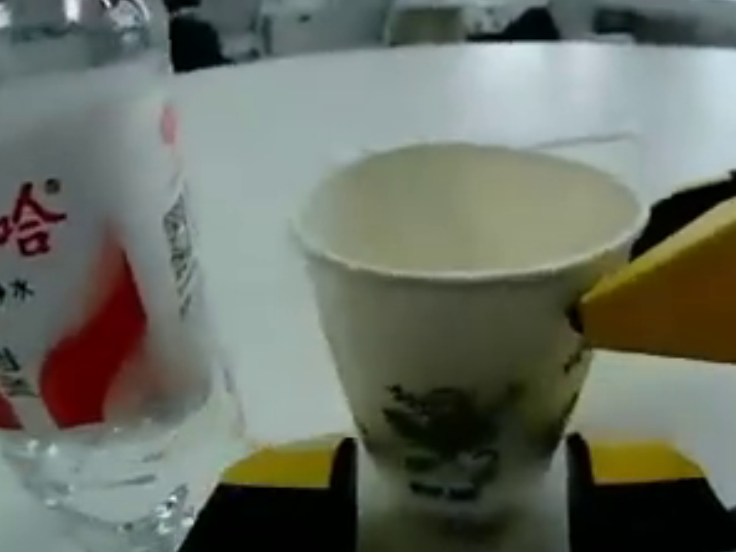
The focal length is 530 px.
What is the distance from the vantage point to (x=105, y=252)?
2.61 inches

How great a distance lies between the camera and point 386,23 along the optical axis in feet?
7.040

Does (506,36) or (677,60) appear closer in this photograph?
(677,60)

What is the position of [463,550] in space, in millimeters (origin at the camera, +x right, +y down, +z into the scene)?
(21, 70, 118)

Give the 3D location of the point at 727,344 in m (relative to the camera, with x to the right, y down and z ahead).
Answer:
(0.055, 0.012, 0.068)

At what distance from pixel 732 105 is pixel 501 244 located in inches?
23.52

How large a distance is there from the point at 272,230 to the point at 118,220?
216mm

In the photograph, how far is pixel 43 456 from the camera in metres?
0.076

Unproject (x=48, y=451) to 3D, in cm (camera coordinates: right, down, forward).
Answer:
(-5.5, 3.1, 7.5)

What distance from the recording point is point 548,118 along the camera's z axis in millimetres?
454

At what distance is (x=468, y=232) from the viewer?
0.443 feet

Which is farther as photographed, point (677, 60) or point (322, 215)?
point (677, 60)

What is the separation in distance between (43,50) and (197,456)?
0.071 metres

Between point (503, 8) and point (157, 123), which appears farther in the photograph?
point (503, 8)

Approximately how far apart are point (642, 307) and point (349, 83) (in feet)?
1.995

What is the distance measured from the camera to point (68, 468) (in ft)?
0.257

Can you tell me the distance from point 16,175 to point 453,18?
120.92 inches

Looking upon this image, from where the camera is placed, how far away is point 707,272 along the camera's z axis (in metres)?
0.068

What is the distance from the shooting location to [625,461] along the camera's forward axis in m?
0.089

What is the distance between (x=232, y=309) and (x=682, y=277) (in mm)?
183

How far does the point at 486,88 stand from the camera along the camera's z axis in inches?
22.73

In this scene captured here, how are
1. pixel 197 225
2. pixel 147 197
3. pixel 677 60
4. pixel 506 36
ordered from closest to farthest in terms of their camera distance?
1. pixel 147 197
2. pixel 197 225
3. pixel 677 60
4. pixel 506 36

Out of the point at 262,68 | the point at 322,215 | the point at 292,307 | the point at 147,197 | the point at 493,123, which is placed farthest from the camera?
the point at 262,68
